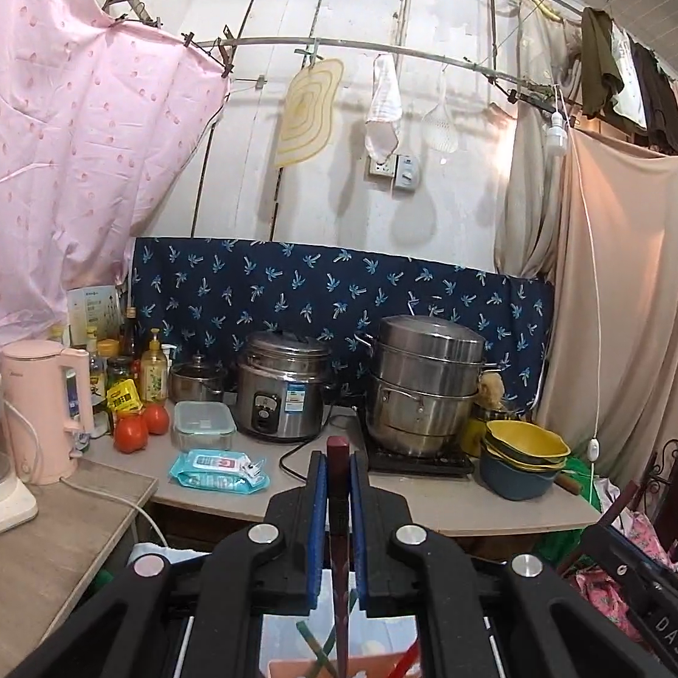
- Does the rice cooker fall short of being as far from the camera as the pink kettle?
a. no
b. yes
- a
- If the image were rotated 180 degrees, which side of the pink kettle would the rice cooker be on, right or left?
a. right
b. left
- b
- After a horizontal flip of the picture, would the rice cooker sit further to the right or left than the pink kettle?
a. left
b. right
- a
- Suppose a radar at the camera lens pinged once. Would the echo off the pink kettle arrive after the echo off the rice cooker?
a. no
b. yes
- a
